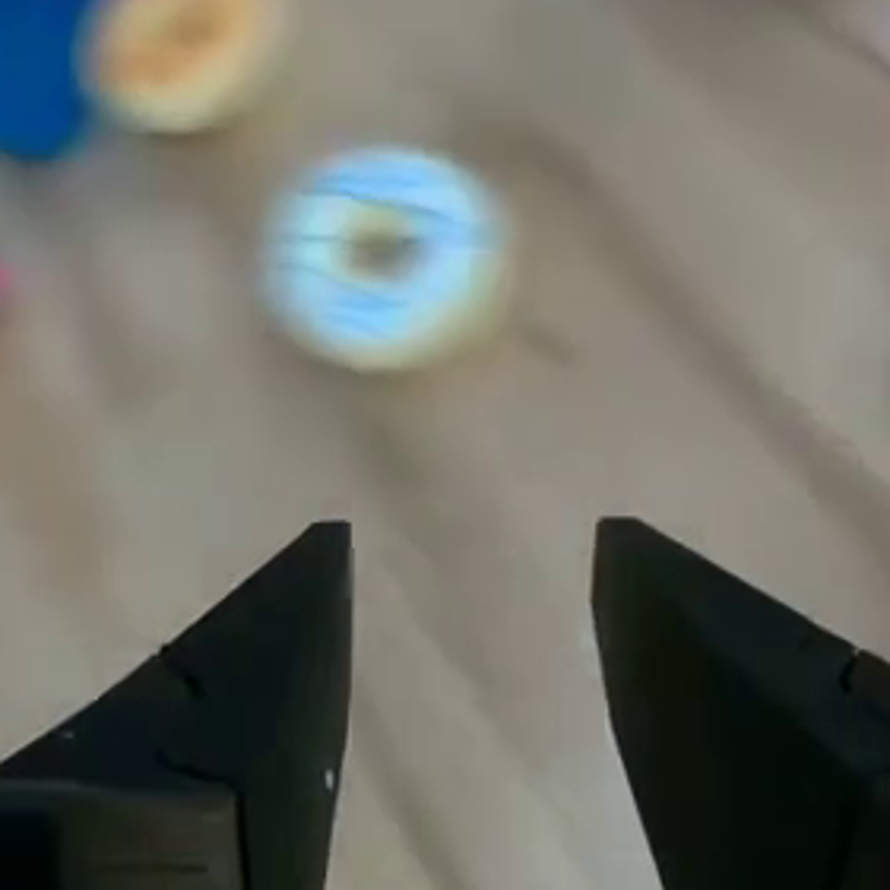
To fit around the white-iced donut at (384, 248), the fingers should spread 8.5 cm.
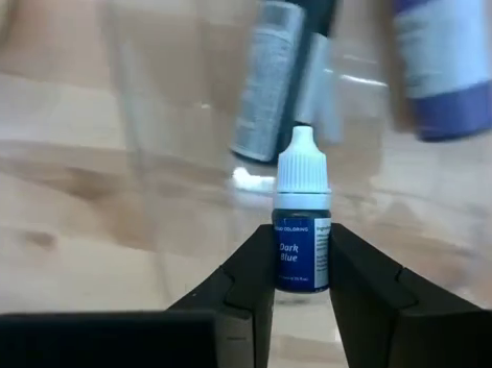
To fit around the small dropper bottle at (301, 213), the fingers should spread 1.6 cm.
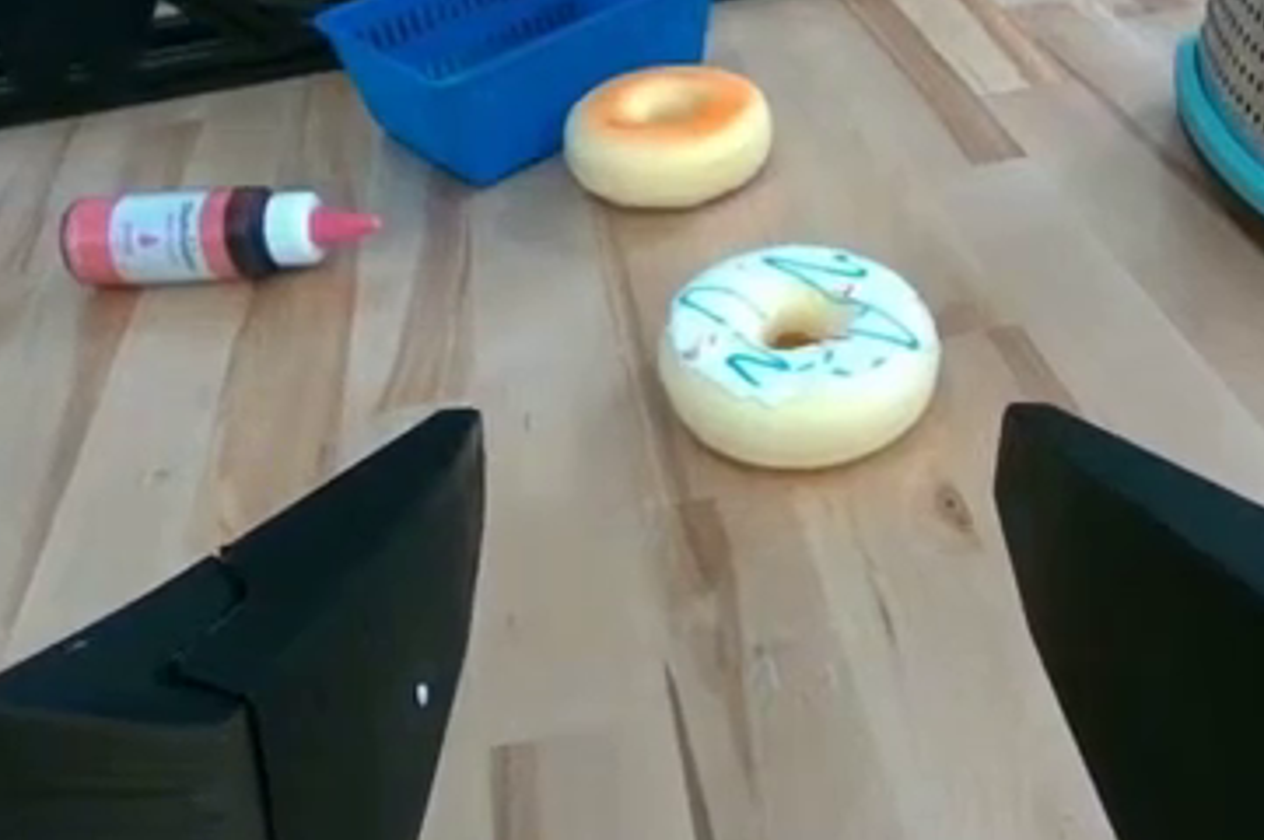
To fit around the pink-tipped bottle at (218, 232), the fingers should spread 3.3 cm.
